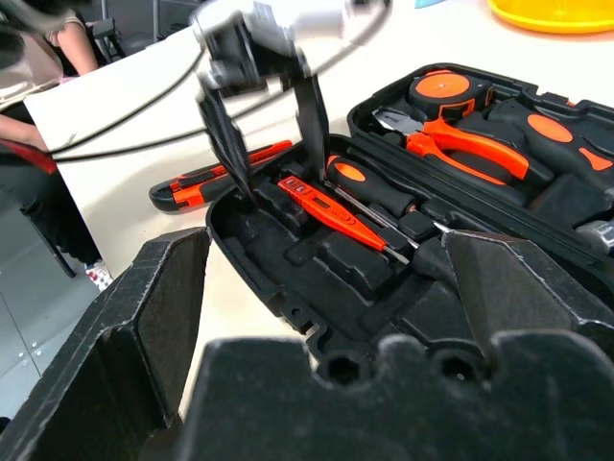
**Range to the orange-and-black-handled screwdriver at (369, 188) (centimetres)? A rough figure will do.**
approx. 27 centimetres

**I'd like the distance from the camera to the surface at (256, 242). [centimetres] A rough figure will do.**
approx. 27 centimetres

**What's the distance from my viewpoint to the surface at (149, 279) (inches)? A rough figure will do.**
approx. 3 inches

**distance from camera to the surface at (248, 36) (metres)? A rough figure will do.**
approx. 0.21 metres

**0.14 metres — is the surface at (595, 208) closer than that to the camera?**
no

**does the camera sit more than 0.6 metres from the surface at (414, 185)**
no

